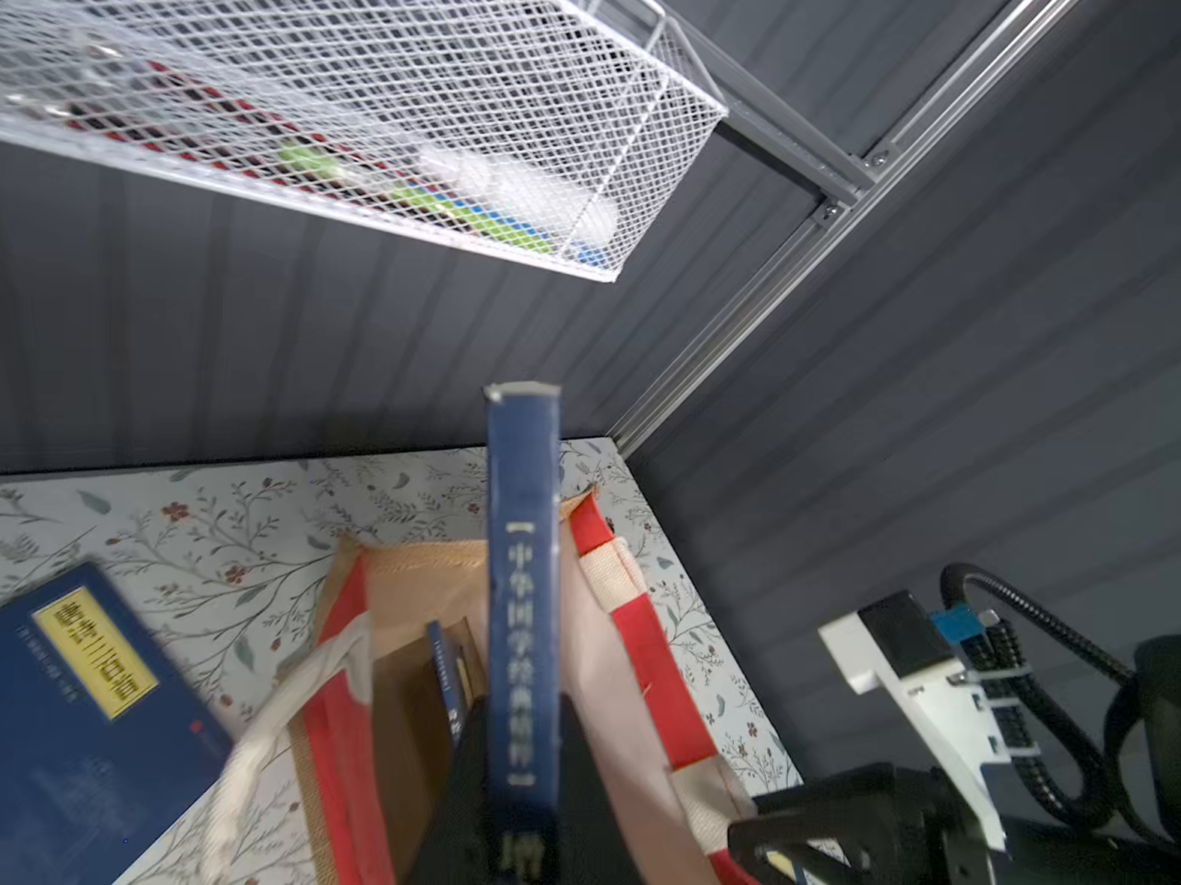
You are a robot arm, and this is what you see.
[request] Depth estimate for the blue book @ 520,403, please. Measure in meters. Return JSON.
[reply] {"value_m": 0.059}
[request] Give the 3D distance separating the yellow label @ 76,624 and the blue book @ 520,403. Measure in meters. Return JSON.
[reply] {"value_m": 0.460}
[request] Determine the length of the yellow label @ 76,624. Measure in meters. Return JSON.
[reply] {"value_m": 0.092}
